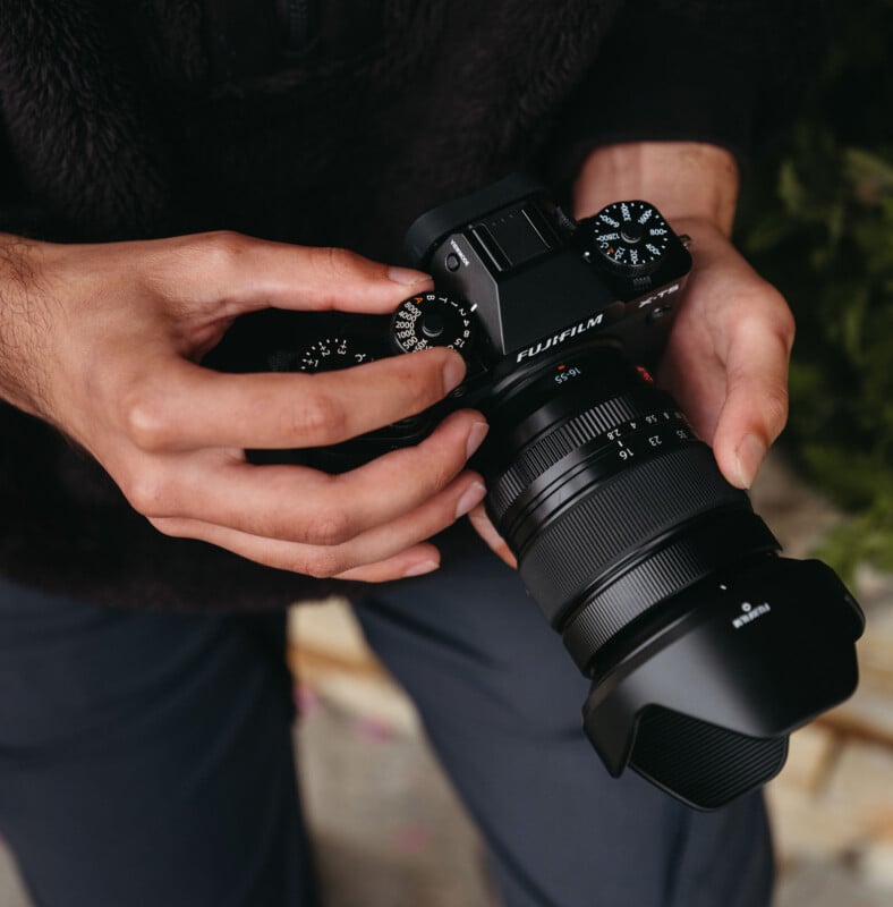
Could you tell me the width of the camera lens at (628, 553), in meters? -> 0.071m.
What is the true length of the camera lens at (628, 553), not its size in pixels, in meters? -> 0.144m.
how long is the camera at (602, 482)
Report lengths in meters. -> 0.199m.
What distance is the camera lens at (628, 553) from the camera at, in meters? -> 0.471m.
